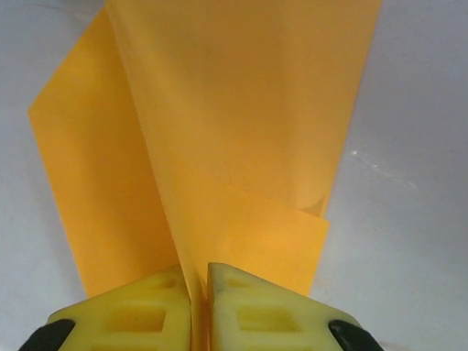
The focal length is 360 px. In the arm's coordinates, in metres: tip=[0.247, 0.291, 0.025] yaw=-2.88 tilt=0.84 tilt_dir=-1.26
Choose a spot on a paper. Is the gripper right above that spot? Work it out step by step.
Paper: pixel (244, 99)
Spot straight below the gripper: (204, 284)
Error right in the picture ≈ 0.014 m
Error up in the picture ≈ 0.059 m
Picture right, in the arm's axes = (cos(yaw), sin(yaw)) = (cos(-2.88), sin(-2.88)) = (-0.966, -0.259)
Picture up, in the arm's axes = (-sin(yaw), cos(yaw)) = (0.259, -0.966)
Move = error right × picture right + error up × picture up = 0.014 × (-0.966, -0.259) + 0.059 × (0.259, -0.966) = (0.002, -0.061) m
Target = tip + move = (0.247, 0.291) + (0.002, -0.061) = (0.249, 0.230) m
Distance to move = √(0.002² + (-0.061)²) = 0.061 m
Lined up (within 0.02 m)? 0.061 ≥ 0.02, so no
